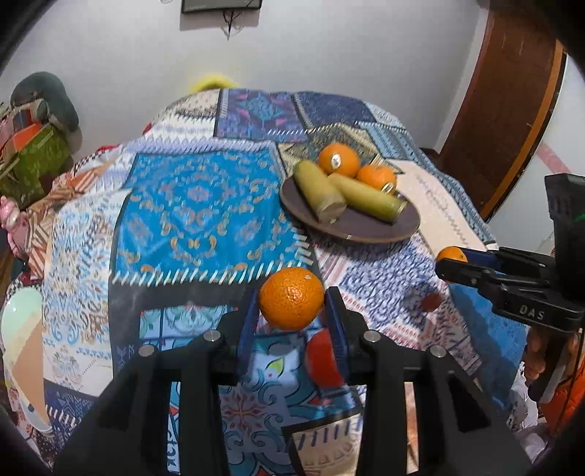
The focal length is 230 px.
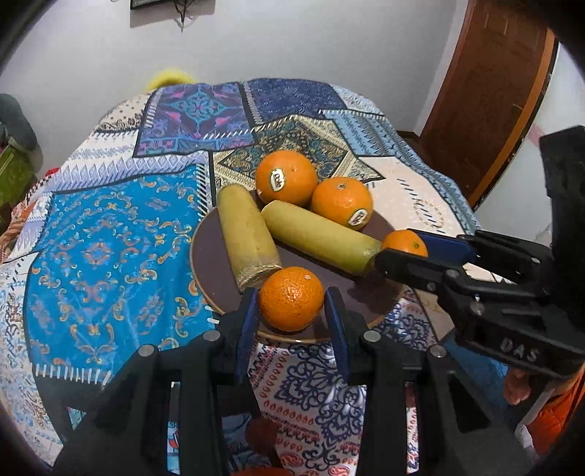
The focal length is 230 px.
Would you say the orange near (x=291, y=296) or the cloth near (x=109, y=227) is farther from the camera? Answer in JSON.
{"value": "cloth"}

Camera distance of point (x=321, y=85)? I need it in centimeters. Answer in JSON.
{"value_cm": 44.8}

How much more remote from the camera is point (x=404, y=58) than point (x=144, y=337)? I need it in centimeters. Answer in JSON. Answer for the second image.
{"value_cm": 99.4}

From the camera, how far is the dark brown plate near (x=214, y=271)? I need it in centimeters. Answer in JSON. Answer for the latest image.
{"value_cm": 16.4}

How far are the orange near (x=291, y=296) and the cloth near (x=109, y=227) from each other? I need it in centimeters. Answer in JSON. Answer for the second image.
{"value_cm": 21.2}

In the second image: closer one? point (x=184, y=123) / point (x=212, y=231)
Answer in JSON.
{"value": "point (x=212, y=231)"}

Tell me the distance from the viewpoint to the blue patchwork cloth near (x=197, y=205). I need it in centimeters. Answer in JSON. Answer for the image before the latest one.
{"value_cm": 25.4}

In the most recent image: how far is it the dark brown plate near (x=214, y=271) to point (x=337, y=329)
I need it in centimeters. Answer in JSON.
{"value_cm": 11.2}

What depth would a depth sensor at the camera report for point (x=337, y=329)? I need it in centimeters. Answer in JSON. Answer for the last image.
{"value_cm": 8.5}

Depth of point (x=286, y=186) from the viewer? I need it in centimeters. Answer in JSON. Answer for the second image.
{"value_cm": 21.1}

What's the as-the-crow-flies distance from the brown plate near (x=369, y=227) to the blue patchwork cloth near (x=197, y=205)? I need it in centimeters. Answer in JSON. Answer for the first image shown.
{"value_cm": 21.2}

